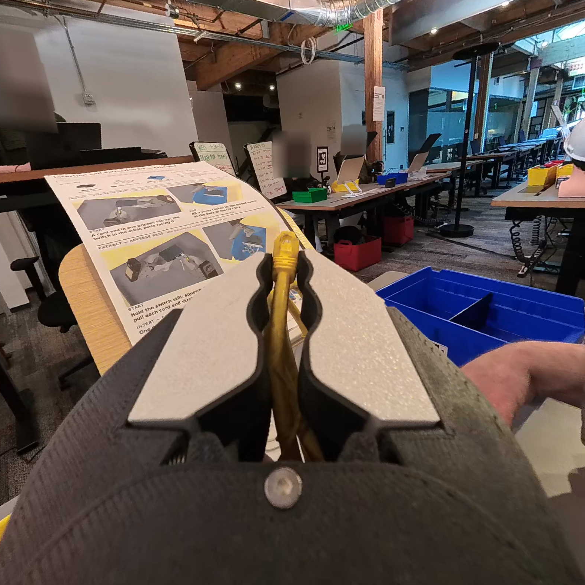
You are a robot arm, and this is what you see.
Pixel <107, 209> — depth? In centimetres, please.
About 39.5 centimetres
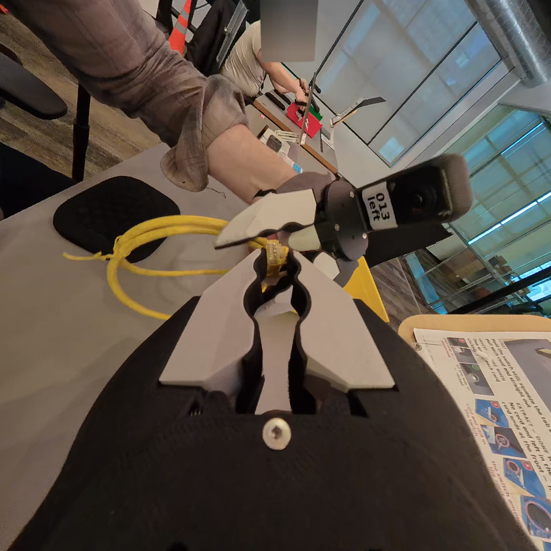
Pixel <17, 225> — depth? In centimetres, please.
About 28.4 centimetres
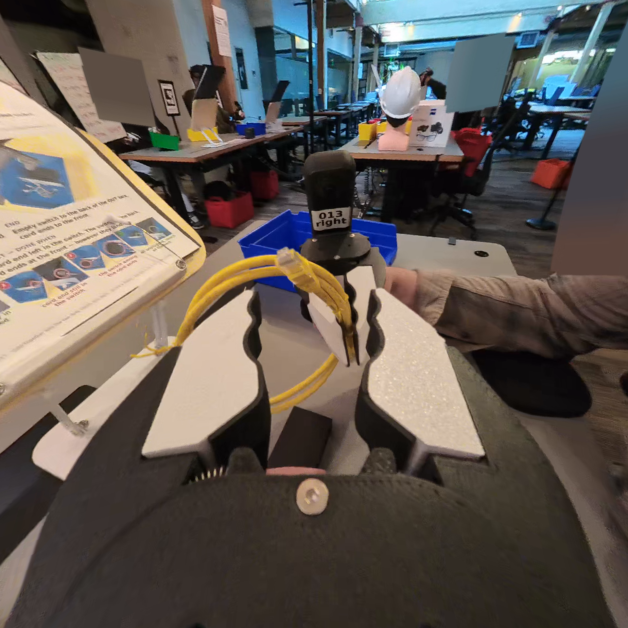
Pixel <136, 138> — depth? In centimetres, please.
About 224.8 centimetres
